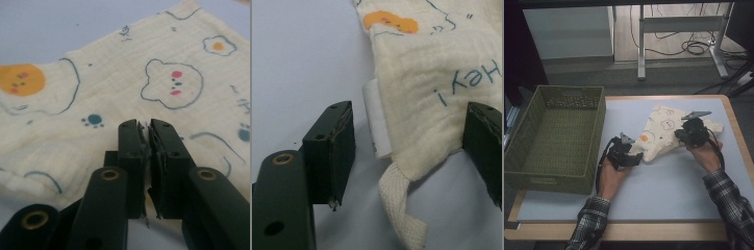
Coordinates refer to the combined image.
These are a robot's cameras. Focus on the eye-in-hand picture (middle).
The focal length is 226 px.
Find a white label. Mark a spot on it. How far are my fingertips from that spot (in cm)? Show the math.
Where the fingertips would meet: at (415, 137), depth ≈ 11.2 cm
White label: at (376, 122), depth ≈ 8.3 cm
Forward = object depth - fingertip depth = 8.3 - 11.2 = -2.9 cm
Right of the fingertips ≈ -1.7 cm
Down from the fingertips ≈ -0.7 cm
Total distance = √(forward² + right² + down²) = √((-2.9)² + (-1.7)² + (-0.7)²) = 3.4 cm
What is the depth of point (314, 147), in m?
0.067
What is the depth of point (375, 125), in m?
0.083
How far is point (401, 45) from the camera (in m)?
0.087
